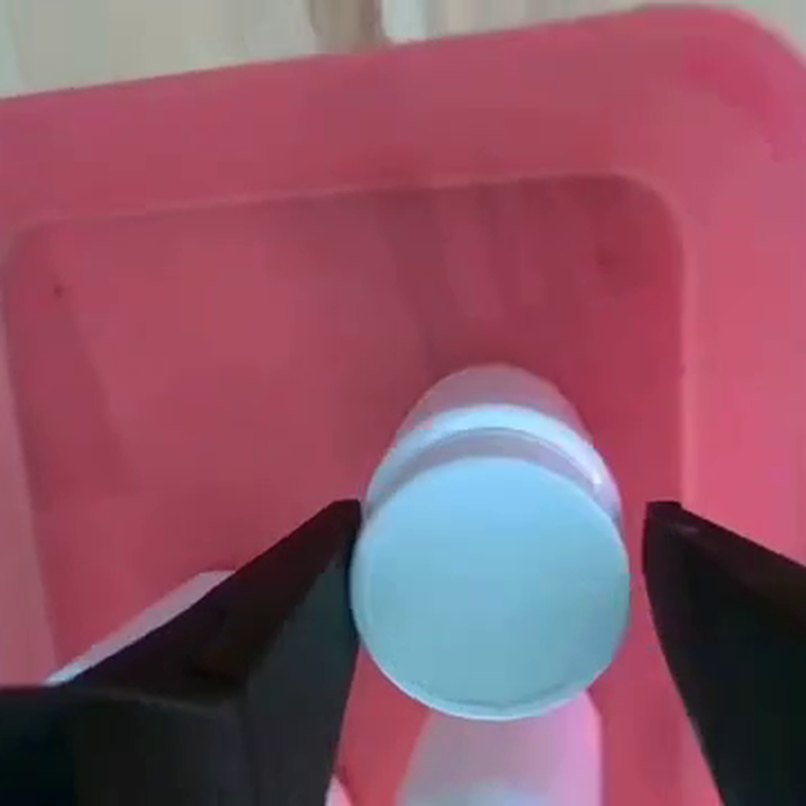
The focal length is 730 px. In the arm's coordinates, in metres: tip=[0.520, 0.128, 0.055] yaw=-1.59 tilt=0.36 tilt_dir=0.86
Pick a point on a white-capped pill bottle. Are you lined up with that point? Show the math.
White-capped pill bottle: at (491, 567)
Spot straight below the gripper: (515, 528)
Error right in the picture ≈ 0.000 m
Error up in the picture ≈ -0.001 m
Picture right, in the arm's axes = (cos(yaw), sin(yaw)) = (cos(-1.59), sin(-1.59)) = (-0.019, -1.000)
Picture up, in the arm's axes = (-sin(yaw), cos(yaw)) = (1.000, -0.019)
Move = error right × picture right + error up × picture up = 0.000 × (-0.019, -1.000) + (-0.001) × (1.000, -0.019) = (-0.001, 0.000) m
Goal = tip + move = (0.520, 0.128) + (-0.001, 0.000) = (0.519, 0.128) m
Length of the move = √((-0.001)² + 0.000²) = 0.001 m
Lined up (within 0.02 m)? 0.001 < 0.02, so yes
